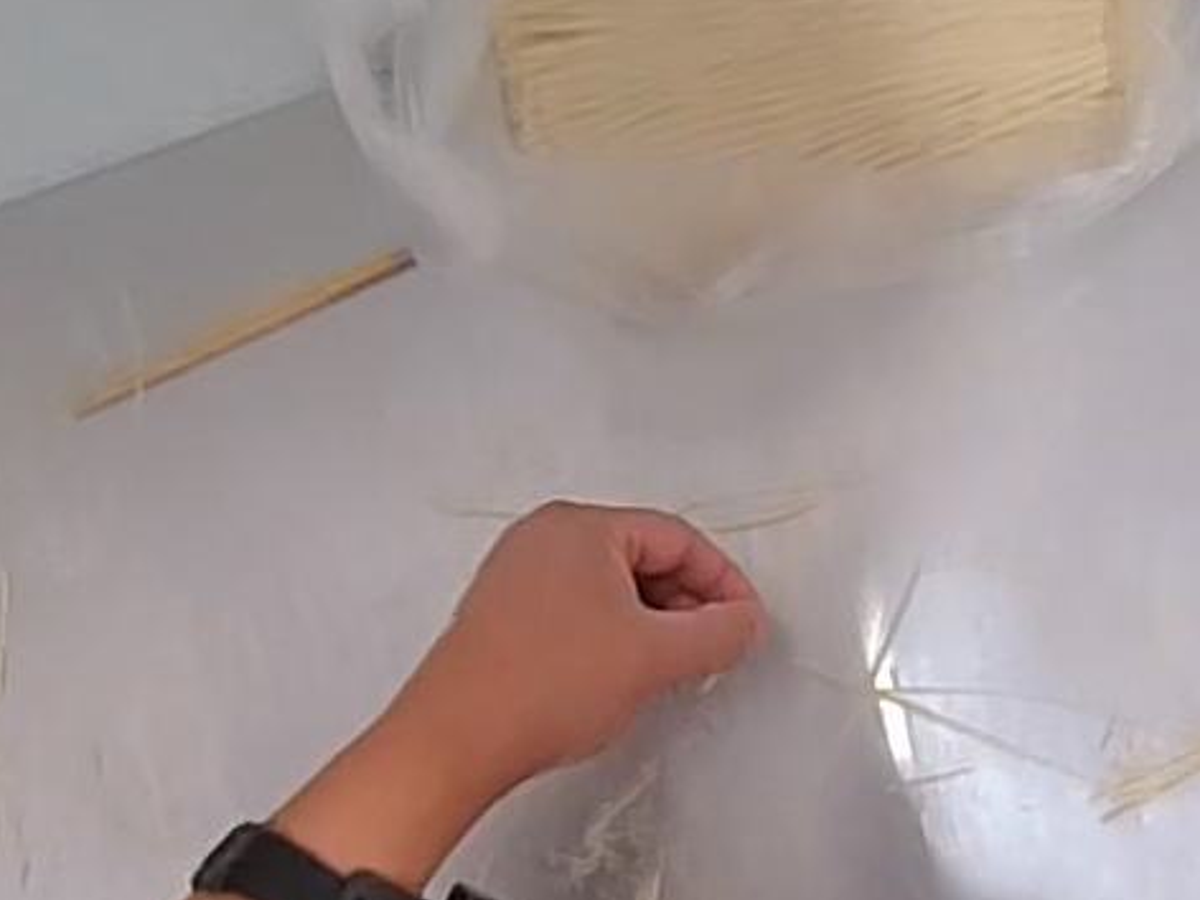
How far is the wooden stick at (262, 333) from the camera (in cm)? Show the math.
Opposite edges: (79, 409), (414, 256)
Real span: about 17.0 cm
Span in the image = sqrt((414 - 79)^2 + (409 - 256)^2) = 368 px
Focal length: about 1530 px
Distance = focal length * real span / span in the image = 1530 * 17.0 / 368 = 70.7 cm
